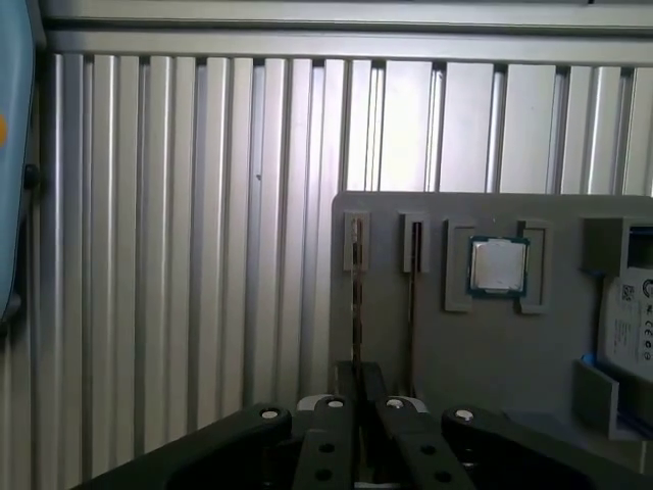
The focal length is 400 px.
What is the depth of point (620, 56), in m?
0.253
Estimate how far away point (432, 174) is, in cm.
26.4
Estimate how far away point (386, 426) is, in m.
0.103
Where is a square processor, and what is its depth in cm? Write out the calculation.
Position in the image: (497, 259)
Edge pixels: (497, 296), (499, 237)
Size in the image = sqrt((499 - 497)^2 + (296 - 237)^2) = 59 px
True size ≈ 3.7 cm
Distance = focal length * true size / size in the image = 400 * 3.7 / 59 = 25.1 cm
